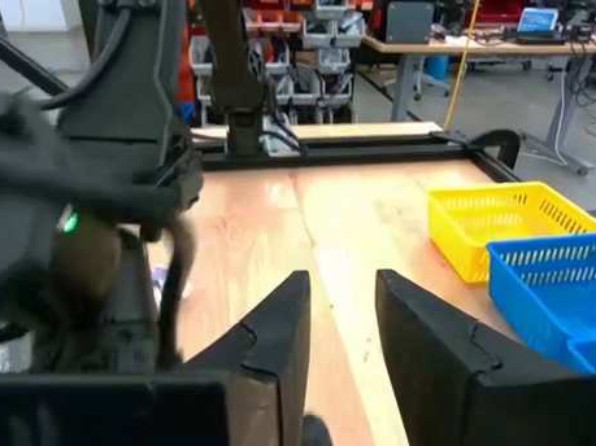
Compute the lateral displacement of the blue bin at column 582, row 285 from the center of the fingertips.
A) right by 10.5 inches B) left by 10.5 inches
A)
camera to the blue bin at column 582, row 285 distance pls
A) 16.1 inches B) 8.1 inches
A)
In this camera frame, is the blue bin at column 582, row 285 above or below where the gripper is pointing, i.e. should it move up or down?
A) down B) up
A)
